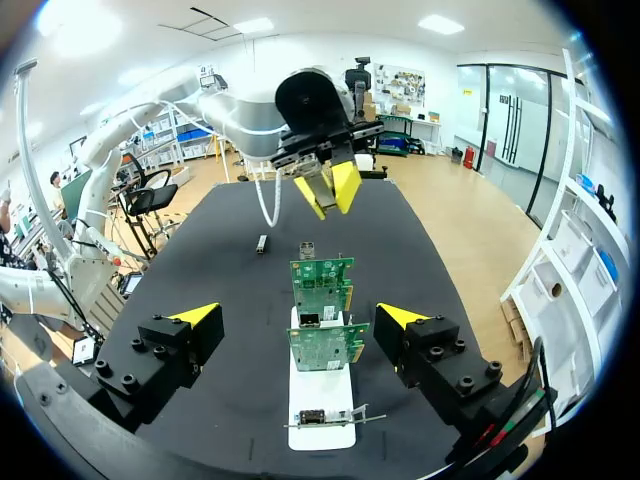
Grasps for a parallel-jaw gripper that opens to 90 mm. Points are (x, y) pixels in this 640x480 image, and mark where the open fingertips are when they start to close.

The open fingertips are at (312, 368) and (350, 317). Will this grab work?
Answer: Yes

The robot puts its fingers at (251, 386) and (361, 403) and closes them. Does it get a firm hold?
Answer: No

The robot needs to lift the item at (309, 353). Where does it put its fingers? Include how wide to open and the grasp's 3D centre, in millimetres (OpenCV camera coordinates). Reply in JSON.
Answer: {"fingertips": [[277, 338], [375, 343]], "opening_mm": 88, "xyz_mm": [18, 96, 167]}

